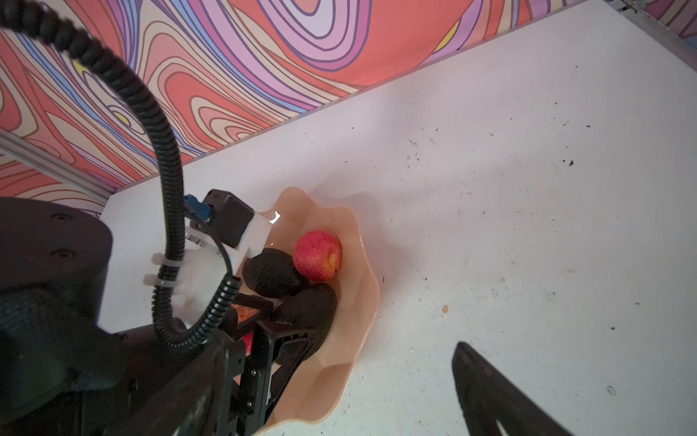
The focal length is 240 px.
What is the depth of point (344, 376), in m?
0.215
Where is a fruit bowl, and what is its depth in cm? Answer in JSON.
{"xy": [310, 397], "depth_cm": 22.3}
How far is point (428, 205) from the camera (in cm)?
32.0
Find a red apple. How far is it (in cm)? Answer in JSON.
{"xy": [318, 249], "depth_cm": 27.5}
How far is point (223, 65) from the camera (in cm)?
46.4
